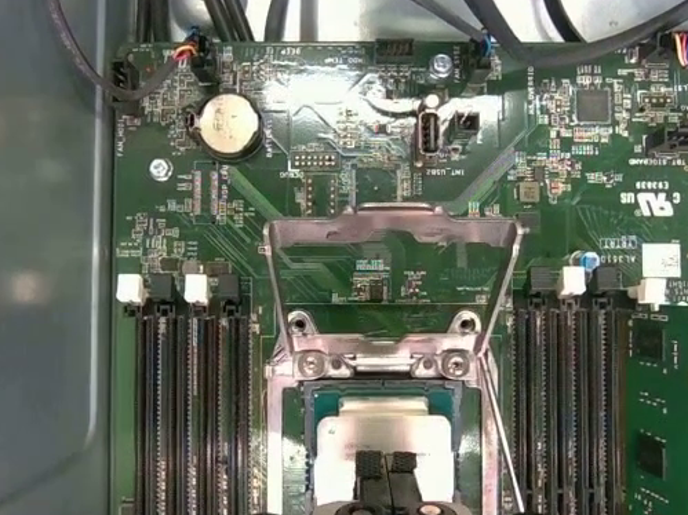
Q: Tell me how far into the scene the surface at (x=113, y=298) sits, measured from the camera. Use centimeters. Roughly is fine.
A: It's roughly 18 centimeters from the lens.
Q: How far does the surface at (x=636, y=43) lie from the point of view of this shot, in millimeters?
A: The camera is 184 millimeters from the surface at (x=636, y=43).
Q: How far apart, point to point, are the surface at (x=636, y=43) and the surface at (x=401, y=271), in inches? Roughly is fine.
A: Roughly 4 inches.
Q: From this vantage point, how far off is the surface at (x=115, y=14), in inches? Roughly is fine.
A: About 7 inches.
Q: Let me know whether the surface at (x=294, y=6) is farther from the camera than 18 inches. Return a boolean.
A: False
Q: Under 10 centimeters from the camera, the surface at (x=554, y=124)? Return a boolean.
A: False
